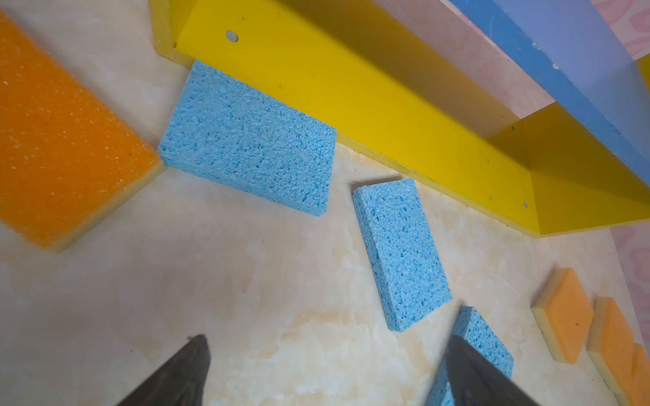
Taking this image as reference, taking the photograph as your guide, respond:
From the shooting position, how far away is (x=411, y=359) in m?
0.216

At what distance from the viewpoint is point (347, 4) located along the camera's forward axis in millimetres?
288

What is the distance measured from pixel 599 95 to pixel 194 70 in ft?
0.953

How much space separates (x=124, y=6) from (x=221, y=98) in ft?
0.311

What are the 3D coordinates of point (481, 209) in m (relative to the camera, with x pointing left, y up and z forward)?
(-0.201, -0.008, 0.319)

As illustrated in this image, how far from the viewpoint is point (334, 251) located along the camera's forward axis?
0.209 metres

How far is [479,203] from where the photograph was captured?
0.310m

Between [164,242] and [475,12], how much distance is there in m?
0.214

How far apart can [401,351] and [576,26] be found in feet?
0.943

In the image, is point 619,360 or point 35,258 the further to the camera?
point 619,360

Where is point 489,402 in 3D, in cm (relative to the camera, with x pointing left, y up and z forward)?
(-4.6, -5.2, 6.8)

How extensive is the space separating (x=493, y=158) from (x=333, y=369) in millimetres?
341

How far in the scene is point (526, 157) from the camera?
0.406 meters

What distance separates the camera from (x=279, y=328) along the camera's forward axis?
0.566ft

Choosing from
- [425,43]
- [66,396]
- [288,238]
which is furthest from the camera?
[425,43]

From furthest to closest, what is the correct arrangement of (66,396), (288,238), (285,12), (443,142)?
(443,142) → (285,12) → (288,238) → (66,396)

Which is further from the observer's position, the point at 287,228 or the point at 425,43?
the point at 425,43

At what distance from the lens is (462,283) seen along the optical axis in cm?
27.4

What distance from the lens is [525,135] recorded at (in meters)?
0.420

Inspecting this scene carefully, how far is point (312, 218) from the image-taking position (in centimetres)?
20.8

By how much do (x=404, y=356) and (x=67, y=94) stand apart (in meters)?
0.290

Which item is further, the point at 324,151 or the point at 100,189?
the point at 324,151

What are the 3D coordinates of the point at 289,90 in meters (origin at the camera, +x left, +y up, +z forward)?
(0.032, 0.092, 0.219)
